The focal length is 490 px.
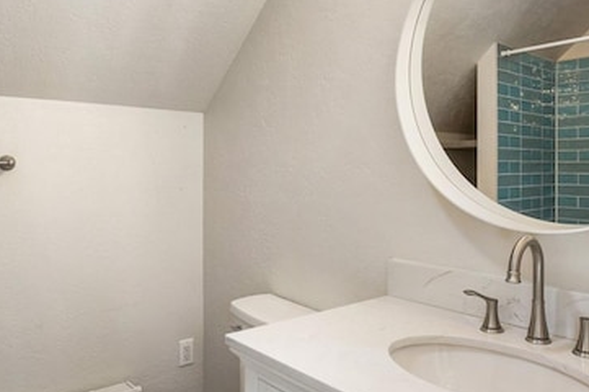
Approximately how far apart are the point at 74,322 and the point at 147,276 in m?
0.32

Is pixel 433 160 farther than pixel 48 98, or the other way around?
pixel 48 98

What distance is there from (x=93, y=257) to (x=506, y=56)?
5.20 feet

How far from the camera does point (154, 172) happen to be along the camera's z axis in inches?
81.0

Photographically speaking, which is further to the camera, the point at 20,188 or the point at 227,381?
the point at 227,381

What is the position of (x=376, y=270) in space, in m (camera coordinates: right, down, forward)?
(0.24, 0.22, 1.45)

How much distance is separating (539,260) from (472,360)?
0.84ft

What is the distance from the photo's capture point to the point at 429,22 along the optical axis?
4.30 feet

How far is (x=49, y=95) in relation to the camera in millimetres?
1772

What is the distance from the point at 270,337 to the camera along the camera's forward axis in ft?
3.45

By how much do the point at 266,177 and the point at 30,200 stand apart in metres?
0.85

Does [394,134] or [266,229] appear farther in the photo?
[266,229]

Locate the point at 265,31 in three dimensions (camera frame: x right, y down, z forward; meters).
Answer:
(-0.11, -0.61, 1.84)

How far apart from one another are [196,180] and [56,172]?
58 centimetres

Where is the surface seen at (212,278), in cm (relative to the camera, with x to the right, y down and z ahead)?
(-36, 36, 216)

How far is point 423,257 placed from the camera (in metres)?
1.32

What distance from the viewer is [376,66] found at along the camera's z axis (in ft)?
4.70

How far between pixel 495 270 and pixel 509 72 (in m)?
0.47

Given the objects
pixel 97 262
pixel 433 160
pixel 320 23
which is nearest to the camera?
pixel 433 160

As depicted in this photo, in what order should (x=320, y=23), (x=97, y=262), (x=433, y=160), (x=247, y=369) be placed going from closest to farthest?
(x=247, y=369)
(x=433, y=160)
(x=320, y=23)
(x=97, y=262)

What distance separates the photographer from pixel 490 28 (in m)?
1.22

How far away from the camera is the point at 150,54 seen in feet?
5.94

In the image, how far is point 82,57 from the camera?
5.60ft
